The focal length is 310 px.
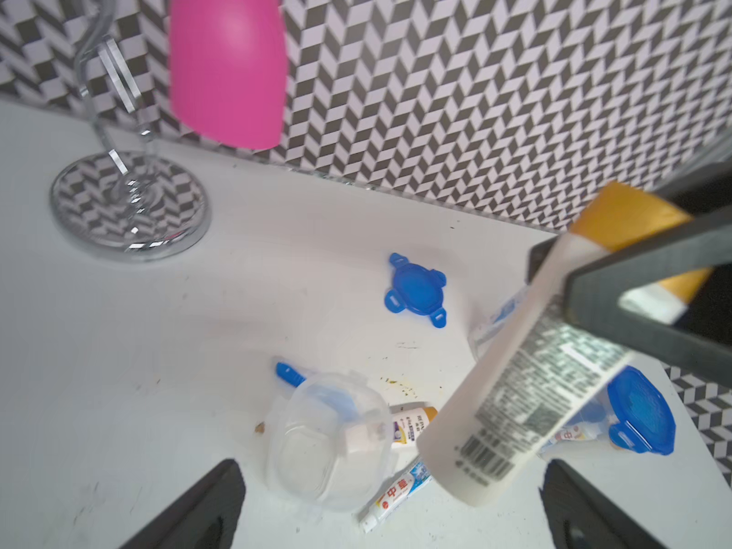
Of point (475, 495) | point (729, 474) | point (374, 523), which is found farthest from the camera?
point (729, 474)

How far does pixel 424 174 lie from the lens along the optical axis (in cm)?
60.4

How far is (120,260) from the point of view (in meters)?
0.357

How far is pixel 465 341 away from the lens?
463mm

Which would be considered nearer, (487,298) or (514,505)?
(514,505)

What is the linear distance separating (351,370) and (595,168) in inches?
25.24

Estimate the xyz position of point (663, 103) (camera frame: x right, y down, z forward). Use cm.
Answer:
(52.3, -28.4, 53.9)

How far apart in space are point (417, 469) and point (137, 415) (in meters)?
0.281

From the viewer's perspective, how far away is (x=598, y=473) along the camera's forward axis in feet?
1.344

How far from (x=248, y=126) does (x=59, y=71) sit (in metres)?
0.359

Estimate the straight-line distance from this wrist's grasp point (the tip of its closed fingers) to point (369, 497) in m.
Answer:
0.230

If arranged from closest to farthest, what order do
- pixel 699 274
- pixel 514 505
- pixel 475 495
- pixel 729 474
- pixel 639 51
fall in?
pixel 699 274 → pixel 475 495 → pixel 514 505 → pixel 639 51 → pixel 729 474

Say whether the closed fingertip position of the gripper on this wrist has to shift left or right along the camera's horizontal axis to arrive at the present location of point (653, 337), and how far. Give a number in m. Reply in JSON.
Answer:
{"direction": "right", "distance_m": 0.073}

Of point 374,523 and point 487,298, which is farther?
point 487,298

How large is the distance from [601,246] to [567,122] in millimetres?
595

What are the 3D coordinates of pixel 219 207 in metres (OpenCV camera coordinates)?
(-0.202, -0.086, 0.444)

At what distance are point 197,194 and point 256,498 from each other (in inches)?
13.63

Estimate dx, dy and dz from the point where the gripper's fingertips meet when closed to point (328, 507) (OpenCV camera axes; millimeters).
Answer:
(-39, 149, 187)

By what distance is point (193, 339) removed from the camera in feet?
1.100

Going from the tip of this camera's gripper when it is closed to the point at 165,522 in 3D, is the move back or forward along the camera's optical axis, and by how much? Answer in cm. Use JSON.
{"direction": "back", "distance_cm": 2.8}

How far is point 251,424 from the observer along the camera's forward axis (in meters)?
0.308

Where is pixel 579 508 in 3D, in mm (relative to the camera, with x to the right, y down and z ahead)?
(50, 52, 67)

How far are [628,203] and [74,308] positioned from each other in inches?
17.10

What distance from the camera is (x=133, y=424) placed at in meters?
0.278

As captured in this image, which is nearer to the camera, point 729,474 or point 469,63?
point 469,63

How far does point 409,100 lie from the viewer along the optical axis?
49.6 cm

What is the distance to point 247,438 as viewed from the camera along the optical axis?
30.0 centimetres
